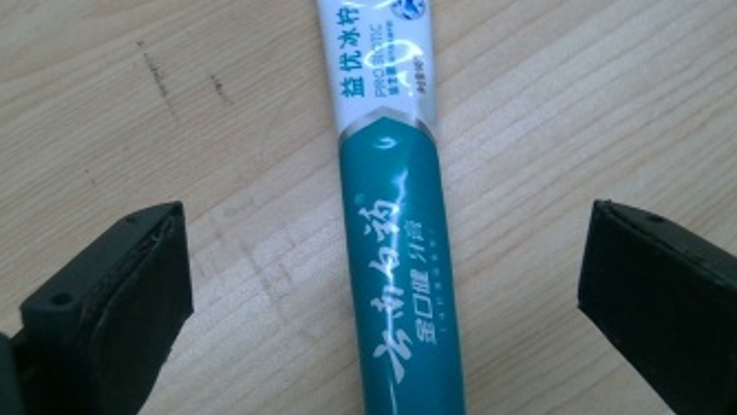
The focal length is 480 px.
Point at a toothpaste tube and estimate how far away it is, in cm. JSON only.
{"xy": [374, 3], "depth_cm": 17.6}
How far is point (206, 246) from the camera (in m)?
0.181
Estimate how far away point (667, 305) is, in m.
0.076
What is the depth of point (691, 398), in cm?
7.3
